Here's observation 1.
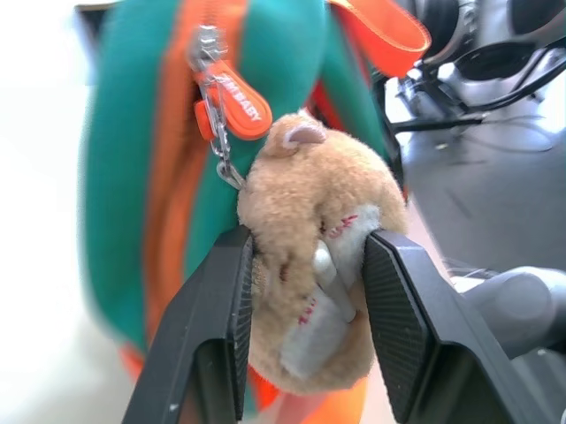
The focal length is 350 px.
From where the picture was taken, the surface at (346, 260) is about 92mm away.
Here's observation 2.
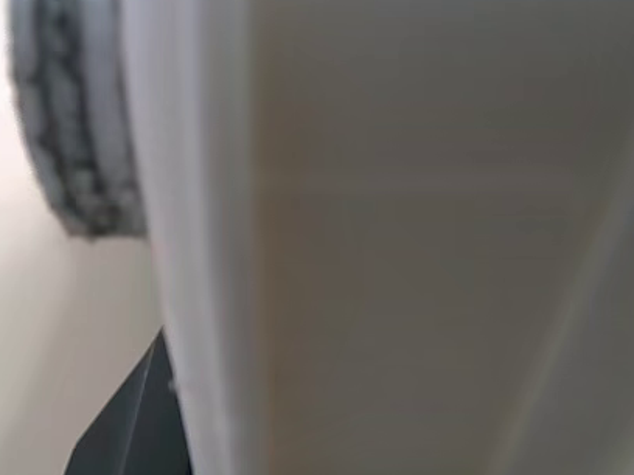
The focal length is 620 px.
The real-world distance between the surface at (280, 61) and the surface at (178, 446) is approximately 39mm.
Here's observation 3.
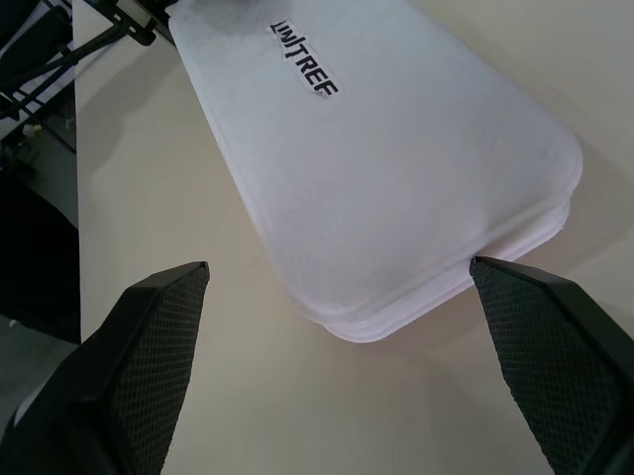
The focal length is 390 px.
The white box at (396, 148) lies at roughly 110mm from the camera.
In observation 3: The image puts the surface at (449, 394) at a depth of 109mm.
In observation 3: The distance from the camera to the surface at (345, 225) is 104mm.
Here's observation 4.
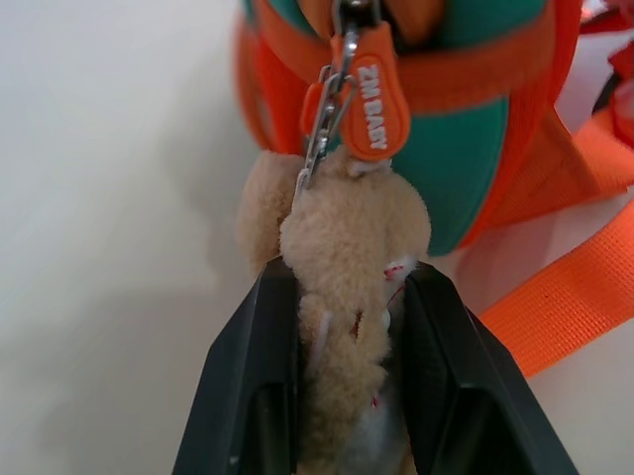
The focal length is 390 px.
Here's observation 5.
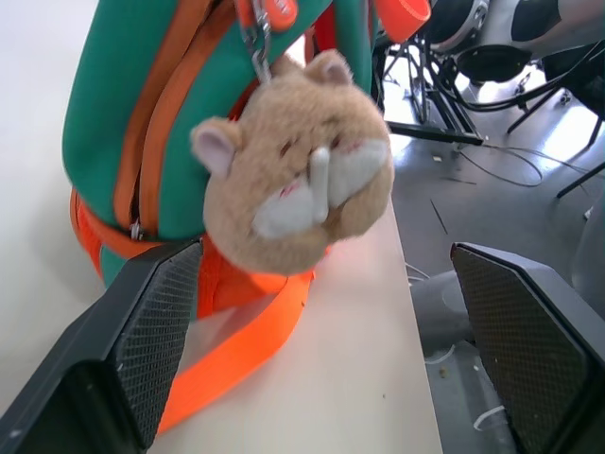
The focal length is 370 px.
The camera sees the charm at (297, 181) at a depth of 119mm.
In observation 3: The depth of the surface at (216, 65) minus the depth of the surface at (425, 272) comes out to 67mm.
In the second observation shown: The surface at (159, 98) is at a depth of 54mm.
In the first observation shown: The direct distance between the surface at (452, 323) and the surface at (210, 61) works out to 84mm.
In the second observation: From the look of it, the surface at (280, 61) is 53mm from the camera.
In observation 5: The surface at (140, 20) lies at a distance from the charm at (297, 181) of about 68mm.
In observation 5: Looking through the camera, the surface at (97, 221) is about 157mm away.
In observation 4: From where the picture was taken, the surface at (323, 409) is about 65mm away.
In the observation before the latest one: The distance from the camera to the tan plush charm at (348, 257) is 68mm.
